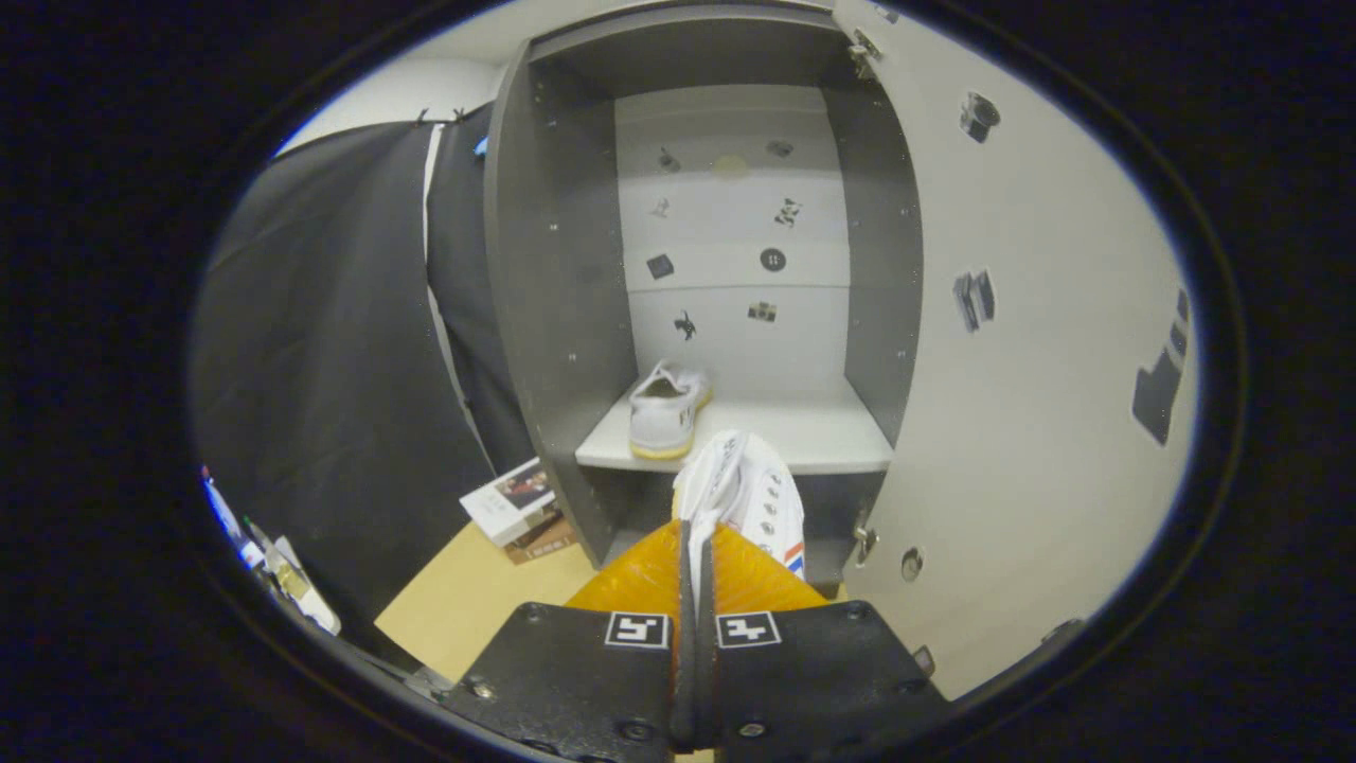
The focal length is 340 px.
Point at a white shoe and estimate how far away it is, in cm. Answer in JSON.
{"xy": [671, 395], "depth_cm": 36.6}
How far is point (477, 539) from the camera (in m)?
0.570
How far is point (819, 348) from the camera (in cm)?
52.1
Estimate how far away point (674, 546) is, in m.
0.119
